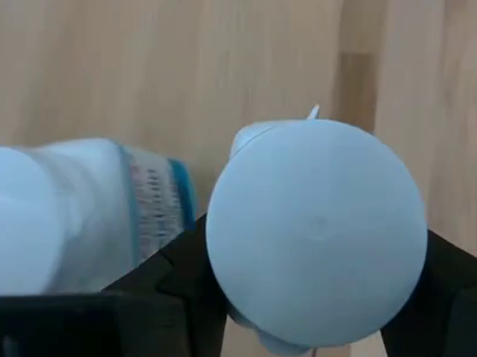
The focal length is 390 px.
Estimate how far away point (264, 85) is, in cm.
16.6
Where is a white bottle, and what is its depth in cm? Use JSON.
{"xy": [315, 227], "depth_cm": 6.8}
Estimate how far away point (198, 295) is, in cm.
6.8
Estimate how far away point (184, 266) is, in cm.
6.9
